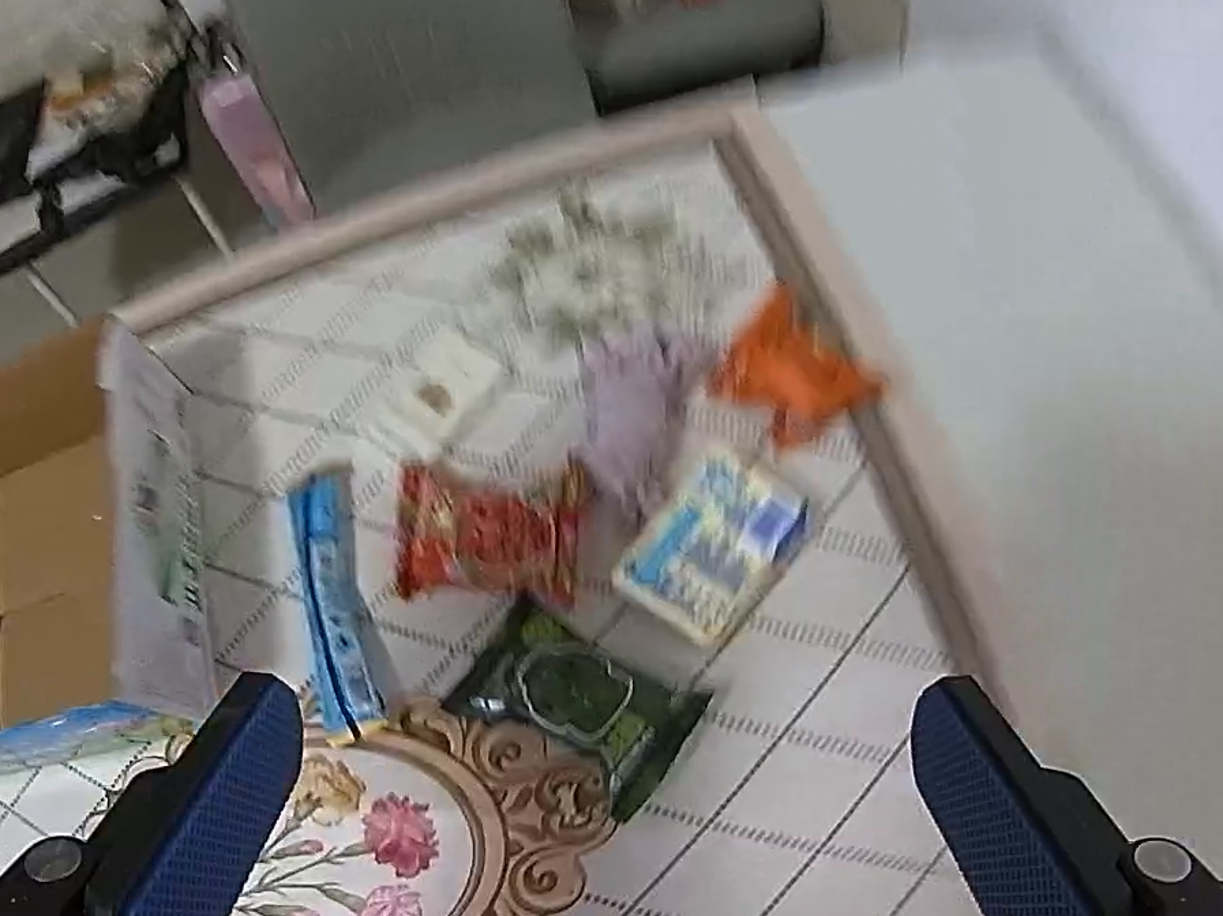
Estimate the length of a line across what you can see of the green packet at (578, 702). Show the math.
True size ~ 12.5 cm
Opposite edges: (489, 643), (671, 763)
Size in pixels = sqrt((671 - 489)**2 + (763 - 643)**2) = 218 px
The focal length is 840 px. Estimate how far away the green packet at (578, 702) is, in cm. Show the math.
Depth = focal length * true size / size in pixels = 840 * 12.5 / 218 = 48.2 cm
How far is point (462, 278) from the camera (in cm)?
58.2
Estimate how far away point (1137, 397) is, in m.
0.497
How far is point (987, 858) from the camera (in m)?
0.090
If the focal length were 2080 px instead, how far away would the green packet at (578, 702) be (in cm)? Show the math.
Depth = focal length * true size / size in pixels = 2080 * 12.5 / 218 = 119.3 cm
